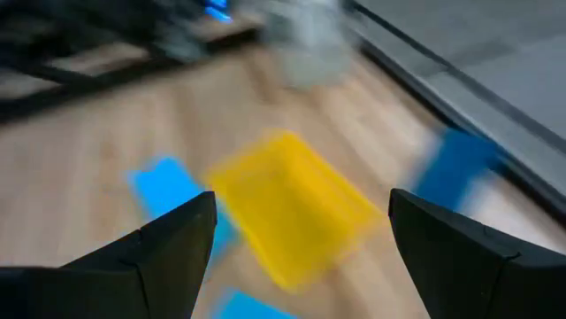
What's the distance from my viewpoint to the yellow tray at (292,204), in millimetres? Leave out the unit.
347
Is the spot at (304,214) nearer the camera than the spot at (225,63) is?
yes
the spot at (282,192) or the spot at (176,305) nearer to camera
spot at (176,305)
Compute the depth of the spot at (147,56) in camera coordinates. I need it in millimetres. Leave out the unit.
565
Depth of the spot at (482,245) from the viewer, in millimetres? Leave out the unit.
64
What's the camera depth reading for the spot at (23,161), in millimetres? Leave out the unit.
462
